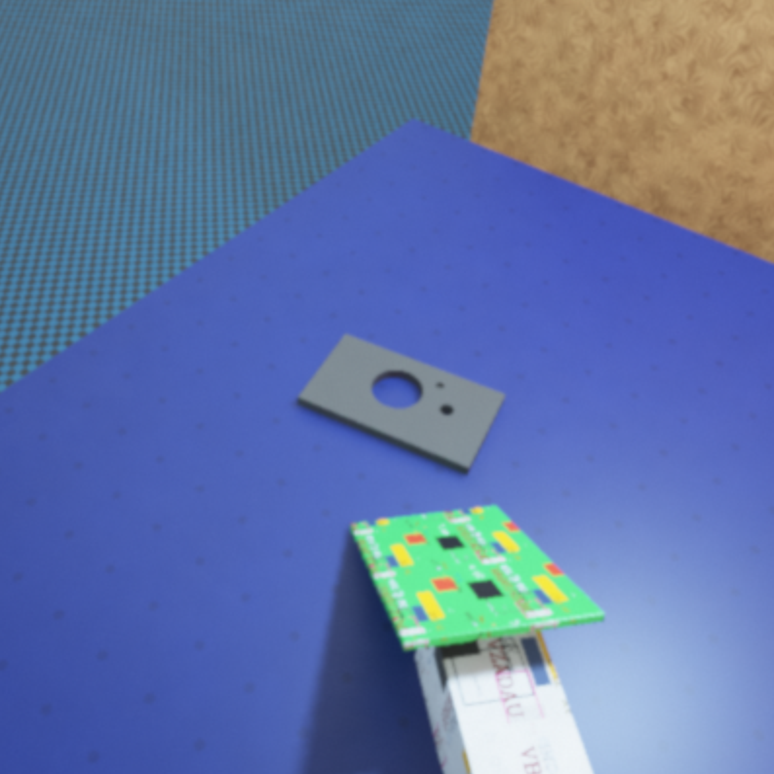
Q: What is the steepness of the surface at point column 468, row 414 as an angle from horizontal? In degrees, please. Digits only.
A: 0
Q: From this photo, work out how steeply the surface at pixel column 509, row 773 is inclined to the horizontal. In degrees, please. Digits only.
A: 0
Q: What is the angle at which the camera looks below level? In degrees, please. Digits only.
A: 47
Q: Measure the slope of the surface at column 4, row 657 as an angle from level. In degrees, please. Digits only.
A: 0
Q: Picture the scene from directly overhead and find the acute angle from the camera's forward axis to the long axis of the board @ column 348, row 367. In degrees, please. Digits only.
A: 70
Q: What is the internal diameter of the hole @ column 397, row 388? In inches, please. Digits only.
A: 1.5
